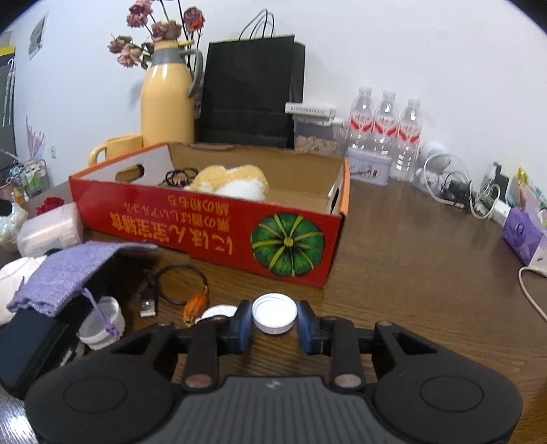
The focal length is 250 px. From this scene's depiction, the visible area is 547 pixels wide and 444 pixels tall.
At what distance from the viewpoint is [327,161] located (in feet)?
1.207

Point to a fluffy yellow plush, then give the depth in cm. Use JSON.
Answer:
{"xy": [229, 179], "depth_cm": 28.5}

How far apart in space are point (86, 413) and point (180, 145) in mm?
461

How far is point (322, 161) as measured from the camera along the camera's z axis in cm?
37.0

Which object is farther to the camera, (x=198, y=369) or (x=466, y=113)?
(x=466, y=113)

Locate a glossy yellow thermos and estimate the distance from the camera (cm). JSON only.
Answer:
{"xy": [168, 99], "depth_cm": 47.0}

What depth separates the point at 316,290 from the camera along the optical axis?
213mm

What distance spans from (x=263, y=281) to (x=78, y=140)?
4.674 feet

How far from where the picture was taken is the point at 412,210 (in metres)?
0.411

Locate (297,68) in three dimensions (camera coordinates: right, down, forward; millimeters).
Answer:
(56, -430, 503)

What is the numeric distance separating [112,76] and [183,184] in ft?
3.127

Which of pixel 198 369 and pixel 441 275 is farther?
pixel 441 275

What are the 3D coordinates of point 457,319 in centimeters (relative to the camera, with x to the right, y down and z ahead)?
(17.2, 6.8, 18.5)

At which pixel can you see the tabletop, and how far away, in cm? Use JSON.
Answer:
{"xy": [410, 273], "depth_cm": 24.5}

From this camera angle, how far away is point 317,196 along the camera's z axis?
0.399 meters

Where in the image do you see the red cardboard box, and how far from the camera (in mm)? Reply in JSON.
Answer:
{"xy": [212, 225], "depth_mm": 207}

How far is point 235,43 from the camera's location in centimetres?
48.6

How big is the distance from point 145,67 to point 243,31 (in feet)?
0.980

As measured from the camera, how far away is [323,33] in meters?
0.484

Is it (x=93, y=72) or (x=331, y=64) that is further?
(x=93, y=72)

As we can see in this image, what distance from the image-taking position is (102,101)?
0.810m
